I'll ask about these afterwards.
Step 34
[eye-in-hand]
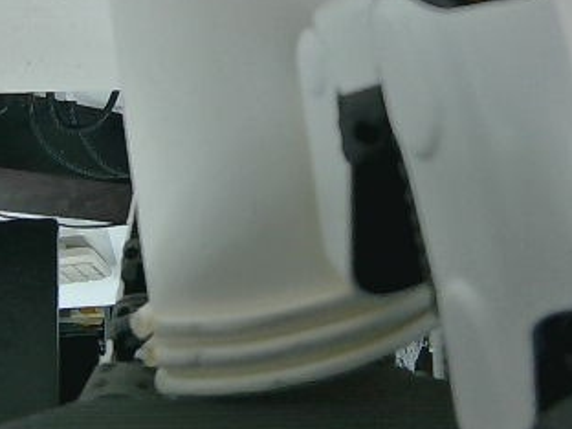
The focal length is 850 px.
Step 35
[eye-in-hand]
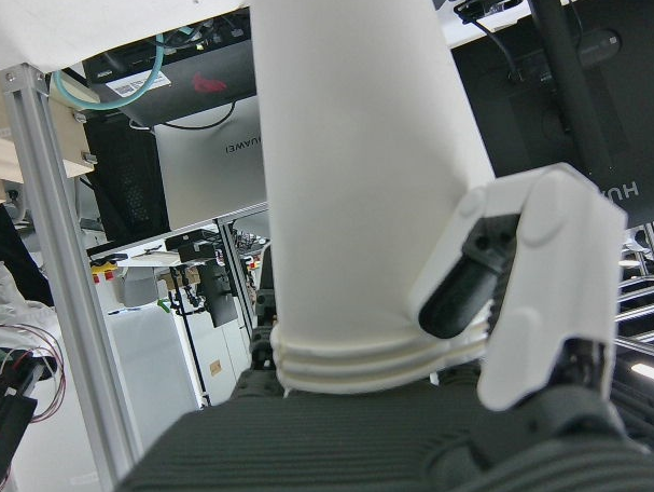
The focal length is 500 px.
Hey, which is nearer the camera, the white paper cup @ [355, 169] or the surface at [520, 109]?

The white paper cup @ [355, 169].

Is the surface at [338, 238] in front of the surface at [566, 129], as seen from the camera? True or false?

True.

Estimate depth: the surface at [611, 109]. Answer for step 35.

65.1 cm.

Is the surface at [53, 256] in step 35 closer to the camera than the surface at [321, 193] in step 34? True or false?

False.

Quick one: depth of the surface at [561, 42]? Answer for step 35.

59.0 cm.

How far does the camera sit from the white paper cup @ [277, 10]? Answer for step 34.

14.3 cm.

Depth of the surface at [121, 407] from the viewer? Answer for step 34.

9.7 cm.

